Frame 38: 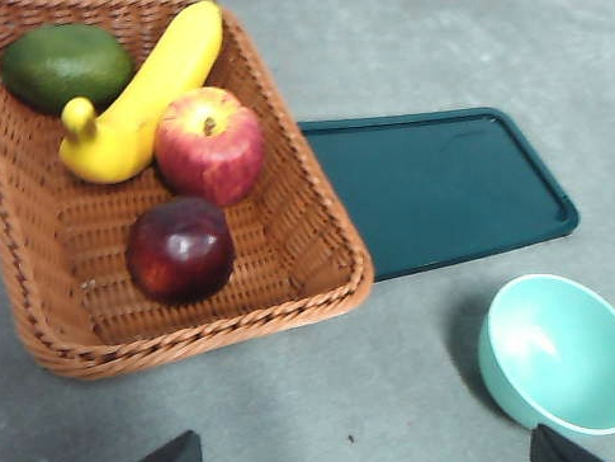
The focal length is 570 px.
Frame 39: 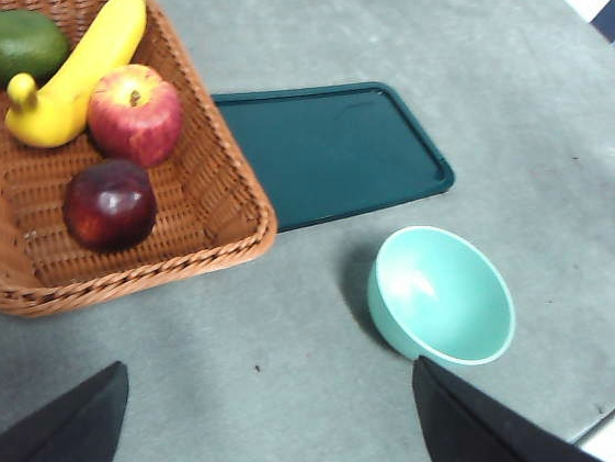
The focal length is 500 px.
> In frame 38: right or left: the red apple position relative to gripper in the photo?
left
